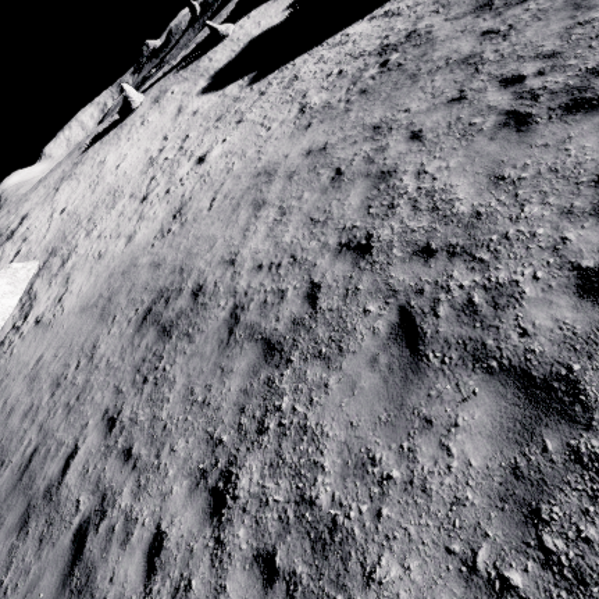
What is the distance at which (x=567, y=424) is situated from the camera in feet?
10.8

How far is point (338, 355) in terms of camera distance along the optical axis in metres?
5.74

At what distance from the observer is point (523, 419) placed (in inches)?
140

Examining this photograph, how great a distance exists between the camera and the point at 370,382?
5.03 m

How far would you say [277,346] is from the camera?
684 cm

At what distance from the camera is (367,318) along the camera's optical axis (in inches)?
229

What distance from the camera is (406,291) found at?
5.64 meters

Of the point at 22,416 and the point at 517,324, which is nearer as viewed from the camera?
the point at 517,324

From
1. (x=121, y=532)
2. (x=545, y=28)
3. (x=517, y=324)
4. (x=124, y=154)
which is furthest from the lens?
(x=124, y=154)

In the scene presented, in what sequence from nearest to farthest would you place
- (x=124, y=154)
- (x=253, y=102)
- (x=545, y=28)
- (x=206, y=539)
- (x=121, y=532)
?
(x=206, y=539) < (x=121, y=532) < (x=545, y=28) < (x=253, y=102) < (x=124, y=154)

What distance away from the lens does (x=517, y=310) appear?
429cm

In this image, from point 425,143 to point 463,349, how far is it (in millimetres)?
5130

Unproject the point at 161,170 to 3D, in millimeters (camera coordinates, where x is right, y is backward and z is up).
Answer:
(-6715, -22644, 6389)

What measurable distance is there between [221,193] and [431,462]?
1259 cm

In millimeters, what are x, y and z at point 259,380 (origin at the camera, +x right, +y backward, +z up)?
(-568, -6570, -1184)

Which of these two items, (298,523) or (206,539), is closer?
(298,523)

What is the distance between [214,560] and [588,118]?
6.96m

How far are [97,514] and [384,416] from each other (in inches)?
200

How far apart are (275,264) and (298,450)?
14.4 ft

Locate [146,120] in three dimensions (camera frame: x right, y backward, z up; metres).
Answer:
(-10.33, -31.44, 12.26)

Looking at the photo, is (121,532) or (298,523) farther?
(121,532)

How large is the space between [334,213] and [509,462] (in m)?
6.14

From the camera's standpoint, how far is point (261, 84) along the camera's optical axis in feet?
82.6
